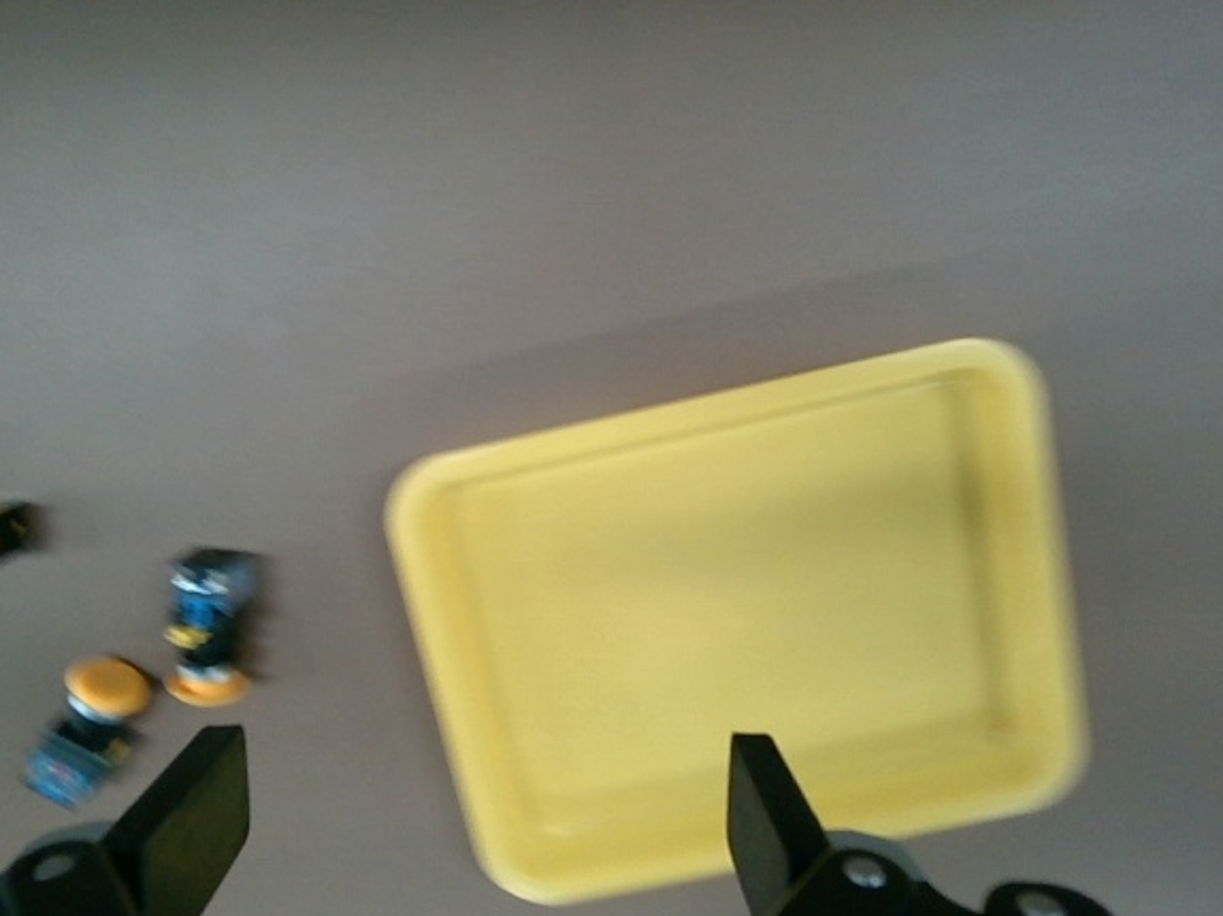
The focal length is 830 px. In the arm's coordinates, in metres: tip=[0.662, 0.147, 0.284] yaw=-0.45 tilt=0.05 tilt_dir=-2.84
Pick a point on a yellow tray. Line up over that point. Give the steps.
Yellow tray: at (812, 559)
Where the gripper would land: (543, 483)
Error right in the image ≈ 0.147 m
Error up in the image ≈ -0.044 m
Image right, in the arm's axes = (cos(yaw), sin(yaw)) = (cos(-0.45), sin(-0.45)) = (0.900, -0.435)
Image up, in the arm's axes = (-sin(yaw), cos(yaw)) = (0.435, 0.900)
Move = error right * image right + error up * image up = 0.147 * (0.900, -0.435) + (-0.044) * (0.435, 0.900) = (0.113, -0.104) m
Target = tip + move = (0.662, 0.147) + (0.113, -0.104) = (0.775, 0.043) m
Distance to move = sqrt(0.113^2 + (-0.104)^2) = 0.154 m
Already lined up (within 0.02 m)? 0.154 >= 0.02, so no
